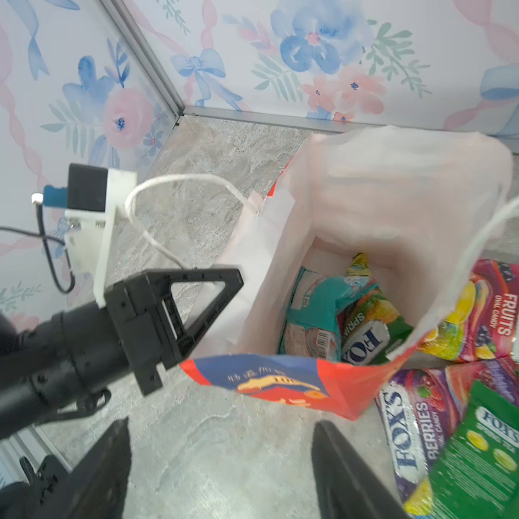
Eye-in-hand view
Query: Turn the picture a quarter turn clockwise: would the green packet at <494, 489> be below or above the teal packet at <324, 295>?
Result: below
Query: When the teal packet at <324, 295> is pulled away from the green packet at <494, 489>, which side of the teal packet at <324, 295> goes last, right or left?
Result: right
